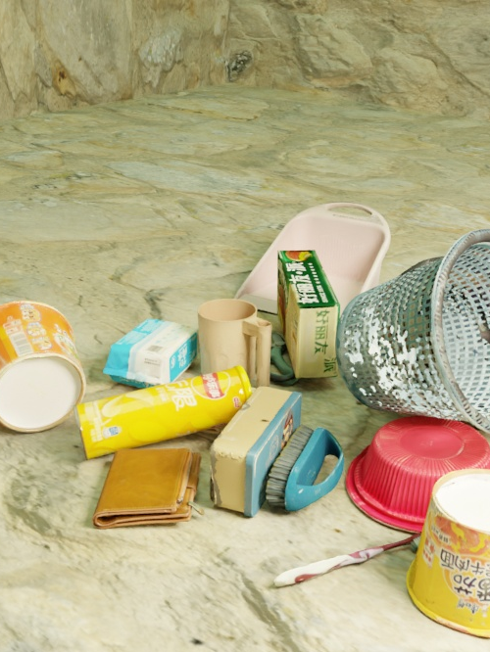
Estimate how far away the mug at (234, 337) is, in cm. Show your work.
Edges: (251, 303), (251, 384)
Actual size across the view: about 11.5 cm
Apparent size = 384 - 303 = 81 px
Focal length: about 900 px
Distance from the camera = focal length * actual size / apparent size = 900 * 11.5 / 81 = 127.8 cm
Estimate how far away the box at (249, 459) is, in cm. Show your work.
Edges: (279, 388), (221, 508)
Actual size across the view: about 15.4 cm
Apparent size = sqrt((279 - 221)^2 + (508 - 388)^2) = 133 px
Distance from the camera = focal length * actual size / apparent size = 900 * 15.4 / 133 = 104.2 cm
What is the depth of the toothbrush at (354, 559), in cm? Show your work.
Edges: (273, 583), (419, 536)
Actual size across the view: about 15.6 cm
Apparent size = sqrt((419 - 273)^2 + (583 - 536)^2) = 153 px
Distance from the camera = focal length * actual size / apparent size = 900 * 15.6 / 153 = 91.8 cm
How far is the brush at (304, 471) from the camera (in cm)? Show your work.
Edges: (303, 425), (303, 508)
Actual size across the view: about 9.5 cm
Apparent size = 508 - 425 = 83 px
Distance from the camera = focal length * actual size / apparent size = 900 * 9.5 / 83 = 103.0 cm
